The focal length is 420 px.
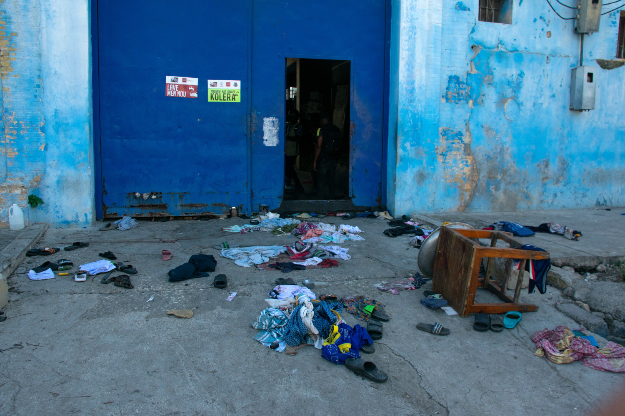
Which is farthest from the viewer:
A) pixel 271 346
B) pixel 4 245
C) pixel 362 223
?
pixel 362 223

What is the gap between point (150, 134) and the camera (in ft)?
23.5

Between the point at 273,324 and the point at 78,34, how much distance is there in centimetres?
561

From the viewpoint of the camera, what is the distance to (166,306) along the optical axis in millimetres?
3852

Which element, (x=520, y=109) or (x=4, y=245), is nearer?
(x=4, y=245)

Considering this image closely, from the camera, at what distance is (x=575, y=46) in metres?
8.37

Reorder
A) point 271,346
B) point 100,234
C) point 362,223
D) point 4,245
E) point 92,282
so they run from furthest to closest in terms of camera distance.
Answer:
point 362,223, point 100,234, point 4,245, point 92,282, point 271,346

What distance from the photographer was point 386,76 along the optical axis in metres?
8.04

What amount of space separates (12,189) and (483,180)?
26.3ft

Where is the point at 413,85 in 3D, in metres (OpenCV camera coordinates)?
(1.83, -2.23, 7.65)

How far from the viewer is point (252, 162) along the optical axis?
25.2ft

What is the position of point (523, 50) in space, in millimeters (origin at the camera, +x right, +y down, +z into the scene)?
(4075, -3045, 8109)

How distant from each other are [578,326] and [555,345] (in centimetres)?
66

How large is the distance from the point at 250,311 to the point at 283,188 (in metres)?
4.27

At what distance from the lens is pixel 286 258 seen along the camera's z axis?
209 inches

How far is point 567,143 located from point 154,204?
26.7 ft

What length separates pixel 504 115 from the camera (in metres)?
8.14

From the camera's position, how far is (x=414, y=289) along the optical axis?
4414mm

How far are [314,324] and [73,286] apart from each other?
2.61 m

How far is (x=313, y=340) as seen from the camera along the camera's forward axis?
3.30 meters

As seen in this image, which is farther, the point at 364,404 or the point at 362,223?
the point at 362,223

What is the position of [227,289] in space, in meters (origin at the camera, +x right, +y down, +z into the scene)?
(-0.87, 0.83, 4.27)

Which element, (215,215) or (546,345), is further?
(215,215)
